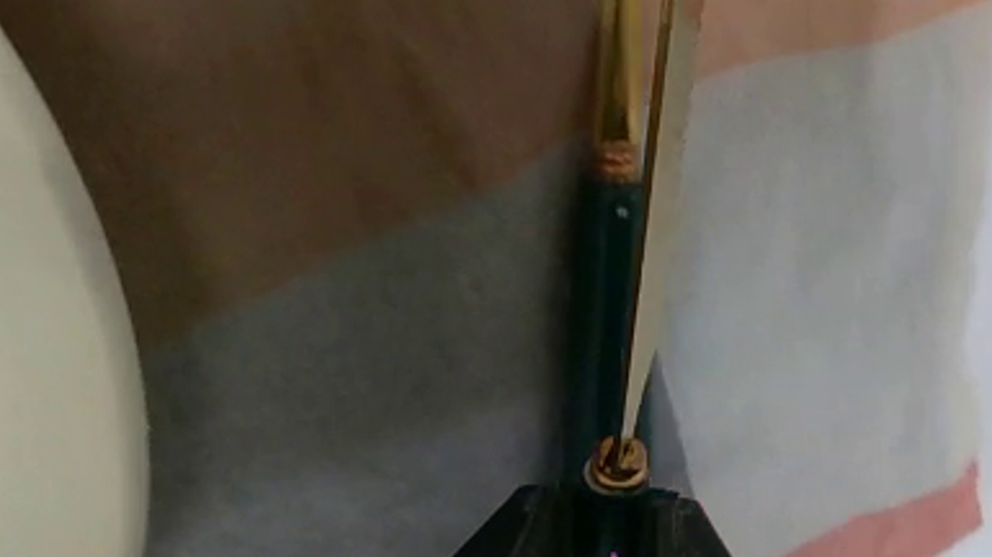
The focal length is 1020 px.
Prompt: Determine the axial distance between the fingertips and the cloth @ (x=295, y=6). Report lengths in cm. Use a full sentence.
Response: Projected onto the approach axis, the distance from the fingertips to the cloth @ (x=295, y=6) comes to 2.9 cm.

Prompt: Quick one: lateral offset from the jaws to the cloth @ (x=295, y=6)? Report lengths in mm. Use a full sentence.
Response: The horizontal offset in the image from the tool tip to the cloth @ (x=295, y=6) is 35 mm left.

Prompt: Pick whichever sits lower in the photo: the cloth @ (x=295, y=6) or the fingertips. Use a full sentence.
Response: The fingertips are lower in the photo.

